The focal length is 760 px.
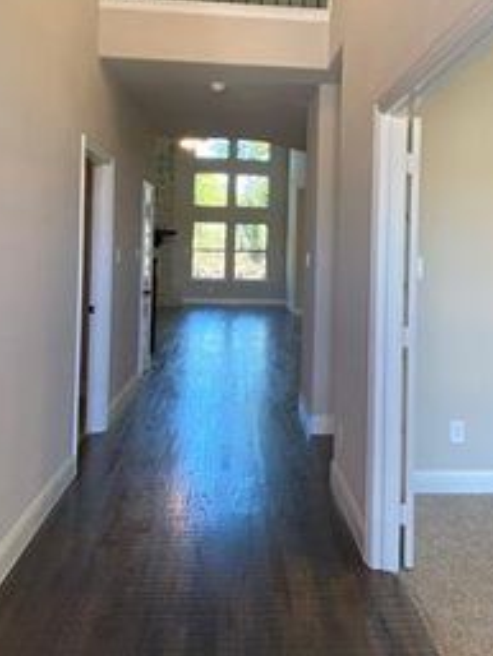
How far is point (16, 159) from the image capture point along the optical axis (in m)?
3.53

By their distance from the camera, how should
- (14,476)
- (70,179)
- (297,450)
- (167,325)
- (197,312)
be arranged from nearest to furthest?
(14,476)
(70,179)
(297,450)
(167,325)
(197,312)

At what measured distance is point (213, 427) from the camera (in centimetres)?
626

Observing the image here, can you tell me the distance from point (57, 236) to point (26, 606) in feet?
6.51

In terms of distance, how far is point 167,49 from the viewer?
526 centimetres

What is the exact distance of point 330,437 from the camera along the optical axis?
5973 mm

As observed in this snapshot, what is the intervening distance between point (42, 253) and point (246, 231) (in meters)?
12.9

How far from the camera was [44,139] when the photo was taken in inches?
157

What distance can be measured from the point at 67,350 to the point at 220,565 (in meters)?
1.72

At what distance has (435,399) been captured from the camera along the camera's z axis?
179 inches

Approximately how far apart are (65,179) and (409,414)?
241 centimetres

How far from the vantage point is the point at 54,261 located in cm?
435

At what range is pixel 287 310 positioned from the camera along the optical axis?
1608 cm

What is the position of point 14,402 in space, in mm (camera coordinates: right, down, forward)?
(-1085, 326, 3695)

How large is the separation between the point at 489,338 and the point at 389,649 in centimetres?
213

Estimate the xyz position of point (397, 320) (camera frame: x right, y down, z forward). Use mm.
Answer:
(702, -49, 3481)

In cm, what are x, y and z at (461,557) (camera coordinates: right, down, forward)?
(104, 108, 374)

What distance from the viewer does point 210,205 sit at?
54.6ft

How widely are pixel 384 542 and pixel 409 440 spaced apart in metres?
0.49

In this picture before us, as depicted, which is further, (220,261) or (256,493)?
(220,261)

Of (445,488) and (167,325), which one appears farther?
(167,325)

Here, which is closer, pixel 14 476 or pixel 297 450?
pixel 14 476

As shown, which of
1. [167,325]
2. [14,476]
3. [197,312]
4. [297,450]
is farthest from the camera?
[197,312]
